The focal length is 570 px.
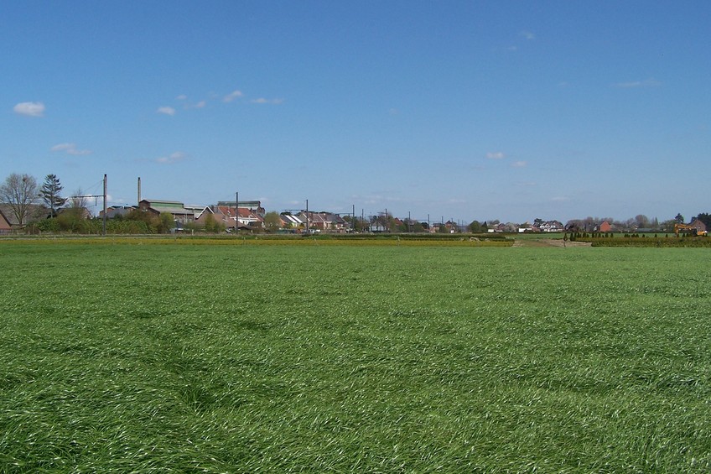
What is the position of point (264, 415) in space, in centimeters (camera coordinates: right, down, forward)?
(-77, 152, 485)

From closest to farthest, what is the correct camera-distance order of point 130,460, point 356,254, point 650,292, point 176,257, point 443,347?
point 130,460 → point 443,347 → point 650,292 → point 176,257 → point 356,254

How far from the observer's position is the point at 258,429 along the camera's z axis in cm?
451

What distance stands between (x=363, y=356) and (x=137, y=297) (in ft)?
23.7

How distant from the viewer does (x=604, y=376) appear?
20.7 feet

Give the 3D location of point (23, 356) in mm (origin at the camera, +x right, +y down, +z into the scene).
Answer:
(-3751, 1343, 6445)

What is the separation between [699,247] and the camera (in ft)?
194

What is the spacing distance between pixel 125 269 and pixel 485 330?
52.6ft

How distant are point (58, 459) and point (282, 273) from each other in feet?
53.3

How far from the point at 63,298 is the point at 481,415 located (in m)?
10.3

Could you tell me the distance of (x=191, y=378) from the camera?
232 inches

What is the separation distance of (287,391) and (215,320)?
13.7 feet

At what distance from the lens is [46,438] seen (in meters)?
4.11

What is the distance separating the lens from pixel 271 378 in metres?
5.88

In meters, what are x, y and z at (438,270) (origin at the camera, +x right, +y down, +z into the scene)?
(3.19, 1.30, 22.06)

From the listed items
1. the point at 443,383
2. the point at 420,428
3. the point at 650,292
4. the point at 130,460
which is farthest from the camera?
the point at 650,292

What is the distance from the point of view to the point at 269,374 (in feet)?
19.9

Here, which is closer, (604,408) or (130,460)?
(130,460)

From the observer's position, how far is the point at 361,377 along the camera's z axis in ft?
19.7

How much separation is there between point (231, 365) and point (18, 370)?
2124mm

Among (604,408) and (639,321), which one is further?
(639,321)

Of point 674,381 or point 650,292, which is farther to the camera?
point 650,292

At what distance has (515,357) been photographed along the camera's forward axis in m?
6.98
